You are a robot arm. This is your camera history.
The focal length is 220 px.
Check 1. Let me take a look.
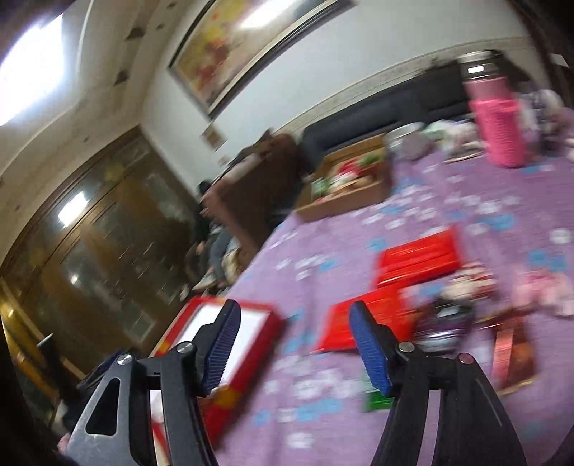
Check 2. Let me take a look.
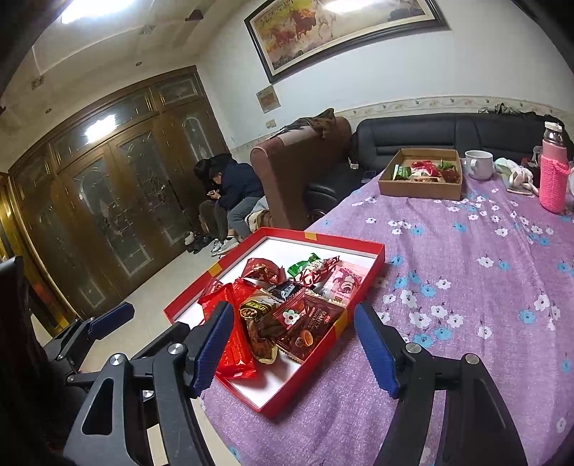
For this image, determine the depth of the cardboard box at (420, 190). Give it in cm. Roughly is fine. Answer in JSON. {"result_cm": 41}
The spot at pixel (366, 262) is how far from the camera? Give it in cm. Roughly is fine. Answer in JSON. {"result_cm": 31}
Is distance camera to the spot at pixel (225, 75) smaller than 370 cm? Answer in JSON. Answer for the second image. {"result": true}
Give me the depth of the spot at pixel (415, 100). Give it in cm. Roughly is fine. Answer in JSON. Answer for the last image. {"result_cm": 122}
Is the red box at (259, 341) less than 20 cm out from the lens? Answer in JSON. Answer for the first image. {"result": false}
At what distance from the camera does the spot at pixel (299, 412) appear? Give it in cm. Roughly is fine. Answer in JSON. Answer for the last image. {"result_cm": 16}
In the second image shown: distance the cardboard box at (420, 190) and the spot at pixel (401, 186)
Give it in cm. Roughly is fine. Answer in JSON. {"result_cm": 4}
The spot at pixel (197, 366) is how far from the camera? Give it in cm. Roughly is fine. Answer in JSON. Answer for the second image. {"result_cm": 7}
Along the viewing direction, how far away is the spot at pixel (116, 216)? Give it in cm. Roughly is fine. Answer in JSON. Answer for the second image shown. {"result_cm": 211}
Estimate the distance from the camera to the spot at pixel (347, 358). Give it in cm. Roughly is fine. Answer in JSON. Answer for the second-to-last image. {"result_cm": 19}
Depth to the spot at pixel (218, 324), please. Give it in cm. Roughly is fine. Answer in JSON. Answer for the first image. {"result_cm": 9}
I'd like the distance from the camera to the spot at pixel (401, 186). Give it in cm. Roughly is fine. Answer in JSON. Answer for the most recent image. {"result_cm": 44}
